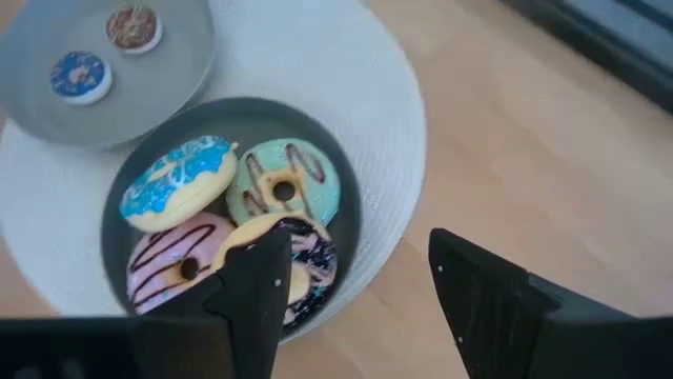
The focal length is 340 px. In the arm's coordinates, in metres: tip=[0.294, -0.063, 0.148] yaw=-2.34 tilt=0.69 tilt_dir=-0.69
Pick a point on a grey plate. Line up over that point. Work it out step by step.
Grey plate: at (57, 26)
Spot straight below the gripper: (363, 282)
Gap right in the picture ≈ -0.292 m
Gap up in the picture ≈ 0.240 m
Picture right, in the arm's axes = (cos(yaw), sin(yaw)) = (cos(-2.34), sin(-2.34)) = (-0.696, -0.718)
Picture up, in the arm's axes = (-sin(yaw), cos(yaw)) = (0.718, -0.696)
Move = gap right * picture right + gap up * picture up = -0.292 * (-0.696, -0.718) + 0.240 * (0.718, -0.696) = (0.376, 0.043) m
Goal = tip + move = (0.294, -0.063) + (0.376, 0.043) = (0.670, -0.020) m
Length of the move = sqrt(0.376^2 + 0.043^2) = 0.378 m
Already lined up (within 0.02 m)? 0.378 >= 0.02, so no
